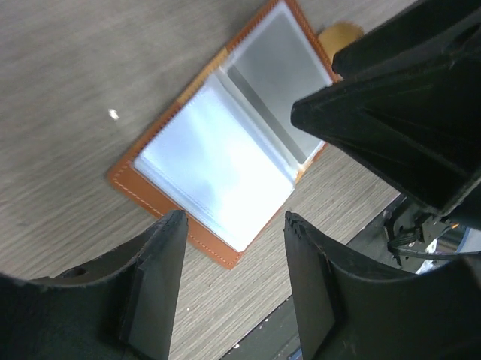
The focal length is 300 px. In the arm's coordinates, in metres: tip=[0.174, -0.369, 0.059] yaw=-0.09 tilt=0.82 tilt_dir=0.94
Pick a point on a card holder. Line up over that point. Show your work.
Card holder: at (224, 157)
Where the gripper would land: (205, 200)
Gap right in the image ~ 0.013 m
Gap up in the image ~ 0.026 m
Image right, in the arm's axes = (cos(yaw), sin(yaw)) = (cos(-0.09), sin(-0.09)) = (0.996, -0.090)
Image up, in the arm's axes = (-sin(yaw), cos(yaw)) = (0.090, 0.996)
Move = gap right * image right + gap up * image up = 0.013 * (0.996, -0.090) + 0.026 * (0.090, 0.996) = (0.015, 0.025) m
Target = tip + move = (0.174, -0.369) + (0.015, 0.025) = (0.189, -0.344) m
Length of the move = sqrt(0.015**2 + 0.025**2) = 0.029 m
Lined up already (within 0.02 m)? 0.029 >= 0.02, so no
